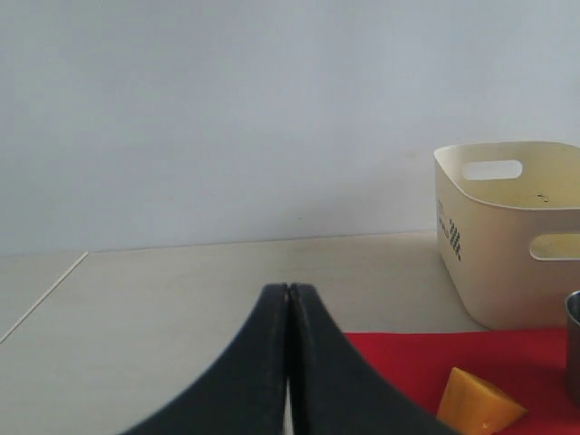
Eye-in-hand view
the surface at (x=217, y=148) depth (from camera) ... 66.5 cm.
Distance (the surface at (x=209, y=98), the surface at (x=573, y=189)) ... 49.1 cm.
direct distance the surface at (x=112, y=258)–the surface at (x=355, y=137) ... 41.8 cm.
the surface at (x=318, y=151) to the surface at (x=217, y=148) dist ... 15.0 cm.
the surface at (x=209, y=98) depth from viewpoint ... 63.6 cm.
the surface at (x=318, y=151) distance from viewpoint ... 66.0 cm.
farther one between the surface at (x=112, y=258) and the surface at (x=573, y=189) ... The surface at (x=112, y=258).
